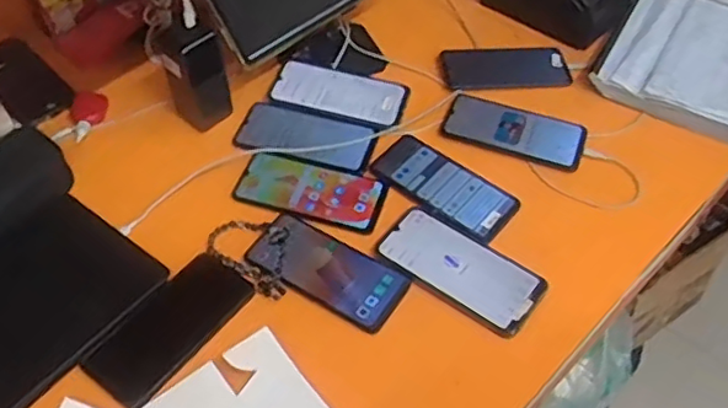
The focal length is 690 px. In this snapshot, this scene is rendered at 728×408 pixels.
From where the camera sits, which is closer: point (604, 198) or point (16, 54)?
point (604, 198)

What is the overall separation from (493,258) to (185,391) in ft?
1.08

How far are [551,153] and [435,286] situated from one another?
9.16 inches

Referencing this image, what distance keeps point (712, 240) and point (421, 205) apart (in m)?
0.76

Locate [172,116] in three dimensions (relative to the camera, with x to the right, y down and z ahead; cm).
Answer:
(-23.0, -10.6, 83.3)

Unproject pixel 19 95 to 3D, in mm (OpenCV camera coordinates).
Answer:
(-437, -138, 877)

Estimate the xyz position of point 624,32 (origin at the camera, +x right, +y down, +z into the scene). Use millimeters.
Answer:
(373, -246, 993)

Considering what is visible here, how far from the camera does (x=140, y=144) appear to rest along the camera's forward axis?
2.709ft

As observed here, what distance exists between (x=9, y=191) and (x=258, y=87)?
31.3cm

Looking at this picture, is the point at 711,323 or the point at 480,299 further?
the point at 711,323

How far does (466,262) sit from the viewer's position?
0.72 meters

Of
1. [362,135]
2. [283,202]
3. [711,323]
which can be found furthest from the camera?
[711,323]

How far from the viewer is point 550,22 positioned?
986mm

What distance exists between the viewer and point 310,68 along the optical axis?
89.2cm

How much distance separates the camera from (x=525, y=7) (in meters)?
0.98

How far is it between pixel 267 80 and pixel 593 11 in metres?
0.46

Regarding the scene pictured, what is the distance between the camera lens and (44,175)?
2.613ft

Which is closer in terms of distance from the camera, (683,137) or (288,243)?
(288,243)

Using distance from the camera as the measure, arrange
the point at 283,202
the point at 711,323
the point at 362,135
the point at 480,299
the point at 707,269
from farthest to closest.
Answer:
the point at 711,323 → the point at 707,269 → the point at 362,135 → the point at 283,202 → the point at 480,299

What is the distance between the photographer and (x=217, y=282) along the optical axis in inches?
28.45

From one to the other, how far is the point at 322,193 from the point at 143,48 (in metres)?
0.35

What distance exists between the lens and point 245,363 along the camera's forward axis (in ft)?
2.11

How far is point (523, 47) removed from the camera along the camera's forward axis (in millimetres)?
946
